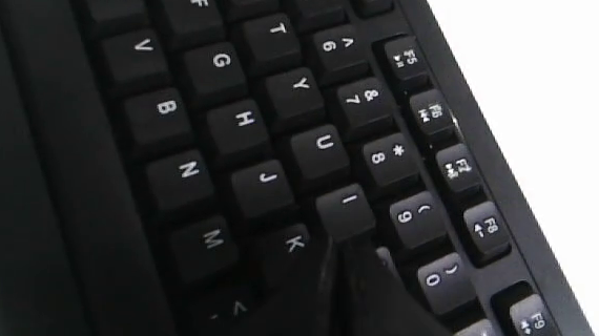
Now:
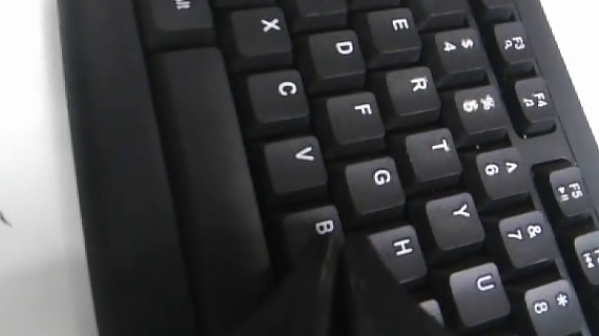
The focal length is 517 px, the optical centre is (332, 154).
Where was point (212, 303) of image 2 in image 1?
[62, 180]
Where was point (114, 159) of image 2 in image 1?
out of view
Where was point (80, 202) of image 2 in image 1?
out of view
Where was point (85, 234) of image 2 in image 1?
out of view
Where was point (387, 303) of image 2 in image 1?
on the gripper
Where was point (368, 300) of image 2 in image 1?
on the gripper
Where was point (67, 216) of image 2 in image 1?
out of view
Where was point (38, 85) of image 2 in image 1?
out of view
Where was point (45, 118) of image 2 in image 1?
out of view
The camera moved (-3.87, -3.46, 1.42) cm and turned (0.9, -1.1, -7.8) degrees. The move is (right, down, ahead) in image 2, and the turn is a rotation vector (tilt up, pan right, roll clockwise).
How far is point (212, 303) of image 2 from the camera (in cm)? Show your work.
Same point in image 1: (62, 180)
Lens distortion: small
Corrected for the turn = (62, 180) rotated by (-0.9, 1.1, 7.8) degrees = (73, 152)
Parallax in y = 152 - 303 = -151 px
Pixels from centre = 152 - 154 = -2 px
Depth = (focal length × move down - pixels from centre × move ahead) / parallax = (517 × (-3.46) - (-2) × 1.42) / (-151) = (-1788.82 - (-2.84)) / (-151) = -1785.98 / (-151) = 11.8 cm
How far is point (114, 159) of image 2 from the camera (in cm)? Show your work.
Same point in image 1: out of view, so can't triangulate
Depth by eye ≈ 12.7 cm
